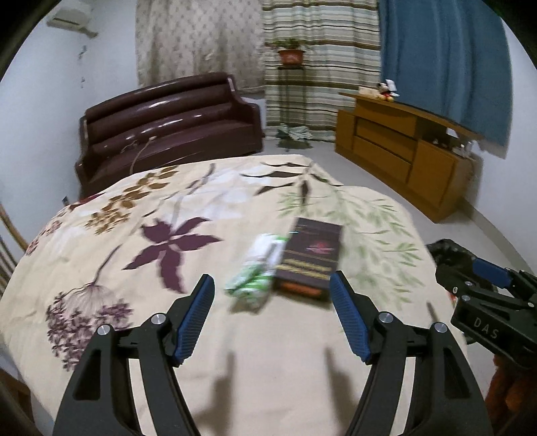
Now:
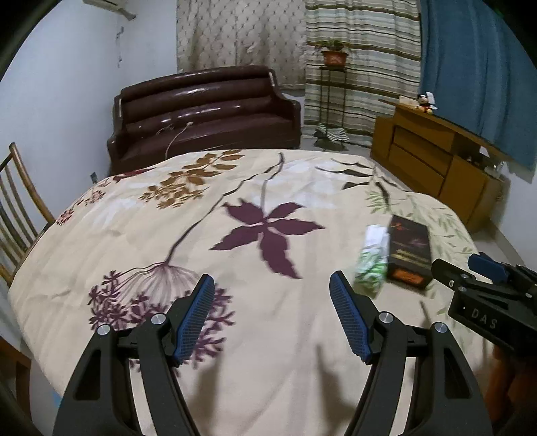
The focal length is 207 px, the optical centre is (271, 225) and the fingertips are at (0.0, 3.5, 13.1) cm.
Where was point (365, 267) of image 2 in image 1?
[235, 282]
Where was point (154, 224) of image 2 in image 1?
[90, 249]
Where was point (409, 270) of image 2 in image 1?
[298, 282]
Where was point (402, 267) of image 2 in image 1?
[288, 279]
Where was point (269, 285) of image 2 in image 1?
[161, 299]
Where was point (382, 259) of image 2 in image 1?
[265, 271]
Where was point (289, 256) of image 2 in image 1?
[179, 272]
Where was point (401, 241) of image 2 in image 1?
[296, 248]
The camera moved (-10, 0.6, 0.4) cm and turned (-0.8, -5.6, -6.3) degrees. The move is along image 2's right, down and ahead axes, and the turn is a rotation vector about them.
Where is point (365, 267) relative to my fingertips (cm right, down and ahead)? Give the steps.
Same point in image 1: (235, 282)
Lens distortion: too large to triangulate
Estimated depth ≈ 16.5 cm
Right of the camera ≈ 8.2 cm
Down from the camera ≈ 3.7 cm
Offset = (right, down, depth) - fingertips = (8.2, 3.7, 16.5) - (0.0, 3.5, 13.1) = (8.2, 0.2, 3.4) cm
Between the fingers? no
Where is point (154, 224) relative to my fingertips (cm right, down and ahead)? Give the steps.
Same point in image 1: (90, 249)
Lens distortion: too large to triangulate
Estimated depth ≈ 25.0 cm
Right of the camera ≈ -16.1 cm
Down from the camera ≈ -0.1 cm
Offset = (right, down, depth) - fingertips = (-16.1, -0.1, 25.0) - (0.0, 3.5, 13.1) = (-16.1, -3.6, 11.9) cm
Between the fingers? no
